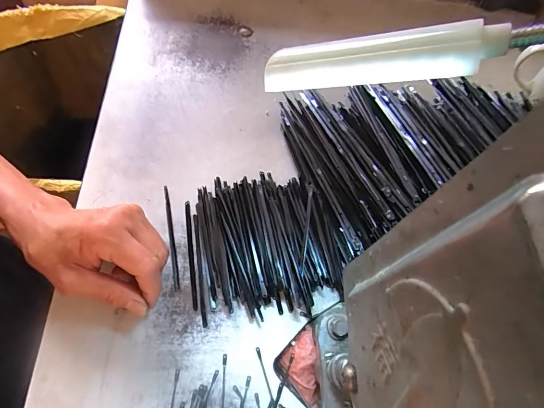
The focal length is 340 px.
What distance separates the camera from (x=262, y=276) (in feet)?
0.936

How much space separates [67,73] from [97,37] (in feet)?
0.425

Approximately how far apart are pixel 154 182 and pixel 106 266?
0.325ft

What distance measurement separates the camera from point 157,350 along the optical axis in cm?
26.8

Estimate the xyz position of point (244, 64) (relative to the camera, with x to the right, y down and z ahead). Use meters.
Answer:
(-0.034, -0.169, 0.406)

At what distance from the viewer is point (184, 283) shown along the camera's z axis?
0.291 m

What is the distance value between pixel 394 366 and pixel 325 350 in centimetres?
16.3

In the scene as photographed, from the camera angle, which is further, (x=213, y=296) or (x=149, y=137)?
(x=149, y=137)

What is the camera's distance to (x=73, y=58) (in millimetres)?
665

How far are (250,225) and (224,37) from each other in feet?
0.859

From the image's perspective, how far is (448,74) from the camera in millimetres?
123

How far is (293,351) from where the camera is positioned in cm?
28.2

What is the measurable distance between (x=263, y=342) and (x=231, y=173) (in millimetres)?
161

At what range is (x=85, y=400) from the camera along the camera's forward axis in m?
0.248

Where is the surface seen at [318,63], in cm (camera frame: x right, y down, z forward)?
(1.8, -5.5, 13.1)

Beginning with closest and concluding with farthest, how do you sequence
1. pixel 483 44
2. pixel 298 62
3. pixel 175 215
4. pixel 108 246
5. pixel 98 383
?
pixel 483 44 < pixel 298 62 < pixel 108 246 < pixel 98 383 < pixel 175 215

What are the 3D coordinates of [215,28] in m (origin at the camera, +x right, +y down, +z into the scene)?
(-0.072, -0.223, 0.424)

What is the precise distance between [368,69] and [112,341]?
269 millimetres

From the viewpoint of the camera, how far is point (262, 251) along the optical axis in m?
0.291

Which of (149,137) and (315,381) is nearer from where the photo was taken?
(315,381)

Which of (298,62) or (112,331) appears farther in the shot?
(112,331)

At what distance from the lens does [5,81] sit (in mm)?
563

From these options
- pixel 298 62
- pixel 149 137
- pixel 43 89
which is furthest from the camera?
pixel 43 89
